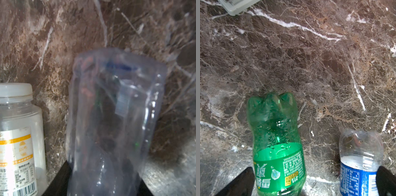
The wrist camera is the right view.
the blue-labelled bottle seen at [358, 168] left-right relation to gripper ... Right.
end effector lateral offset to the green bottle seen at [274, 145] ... Left 4.2 cm.
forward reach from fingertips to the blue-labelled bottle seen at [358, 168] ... 4.9 cm.
